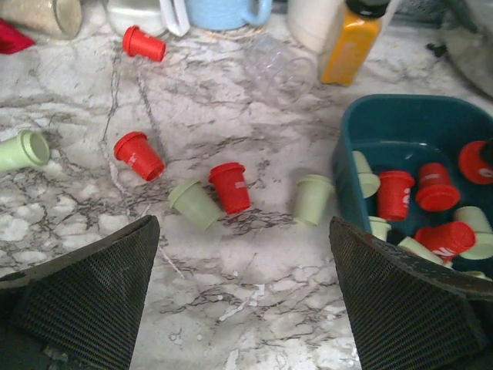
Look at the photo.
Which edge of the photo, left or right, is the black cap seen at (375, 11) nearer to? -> right
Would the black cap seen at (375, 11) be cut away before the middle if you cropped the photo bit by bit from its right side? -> yes
